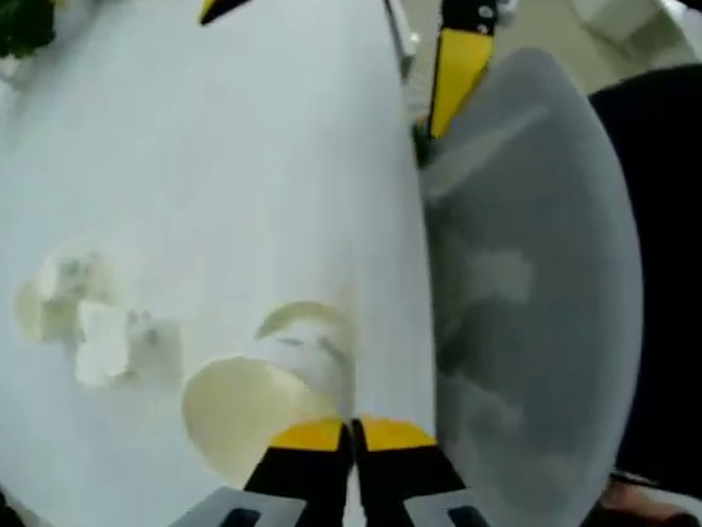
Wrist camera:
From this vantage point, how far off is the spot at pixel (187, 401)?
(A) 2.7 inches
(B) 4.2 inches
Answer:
(B) 4.2 inches
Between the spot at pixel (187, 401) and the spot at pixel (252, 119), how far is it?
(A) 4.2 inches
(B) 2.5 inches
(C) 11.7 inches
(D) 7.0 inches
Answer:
(C) 11.7 inches
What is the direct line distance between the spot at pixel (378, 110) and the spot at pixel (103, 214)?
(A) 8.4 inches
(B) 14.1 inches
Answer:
(B) 14.1 inches
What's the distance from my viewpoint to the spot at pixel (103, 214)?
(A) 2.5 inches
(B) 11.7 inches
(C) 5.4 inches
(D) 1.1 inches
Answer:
(B) 11.7 inches
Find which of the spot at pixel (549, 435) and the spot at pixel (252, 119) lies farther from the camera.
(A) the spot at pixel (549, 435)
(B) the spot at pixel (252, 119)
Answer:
(B) the spot at pixel (252, 119)
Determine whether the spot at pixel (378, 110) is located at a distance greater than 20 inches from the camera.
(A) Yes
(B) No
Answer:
(B) No
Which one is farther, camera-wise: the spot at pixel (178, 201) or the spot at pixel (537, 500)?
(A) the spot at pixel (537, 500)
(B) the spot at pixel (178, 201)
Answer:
(B) the spot at pixel (178, 201)
